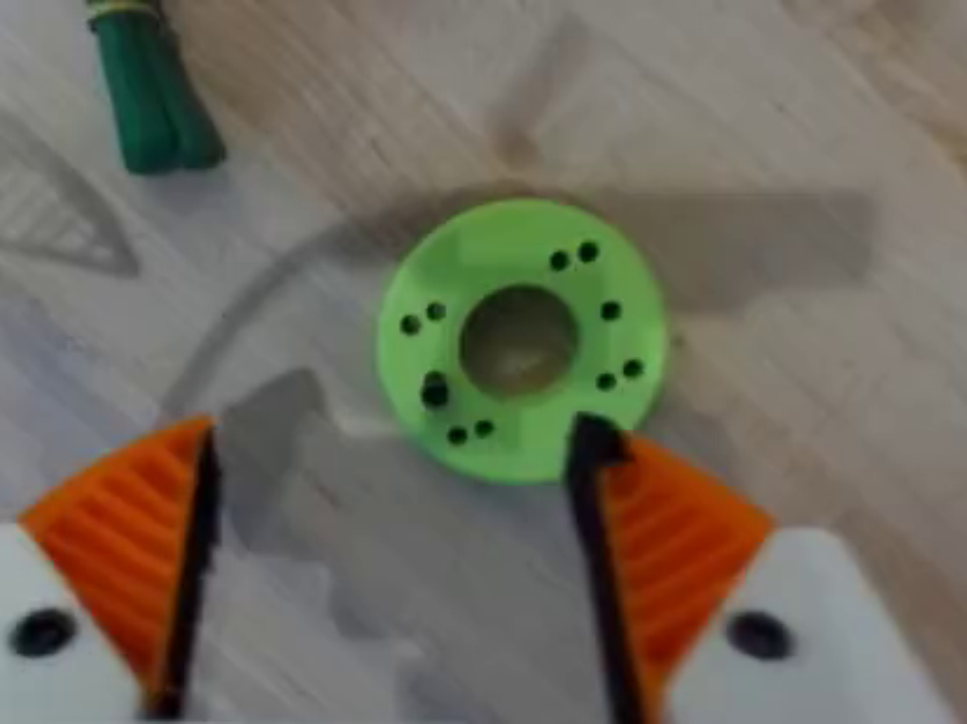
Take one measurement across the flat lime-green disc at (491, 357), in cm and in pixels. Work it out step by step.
True size ≈ 8.8 cm
Edge pixels: (397, 421), (642, 257)
Size in pixels = √((642 − 397)² + (421 − 257)²) = 295 px
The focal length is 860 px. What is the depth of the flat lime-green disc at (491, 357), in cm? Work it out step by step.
Distance from the camera = focal length × true size ÷ size in pixels = 860 × 8.8 ÷ 295 = 25.7 cm
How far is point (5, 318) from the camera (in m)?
0.29
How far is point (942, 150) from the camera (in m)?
0.26
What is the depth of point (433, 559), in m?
0.29
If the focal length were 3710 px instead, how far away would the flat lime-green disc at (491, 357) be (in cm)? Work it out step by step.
Distance from the camera = focal length × true size ÷ size in pixels = 3710 × 8.8 ÷ 295 = 110.7 cm
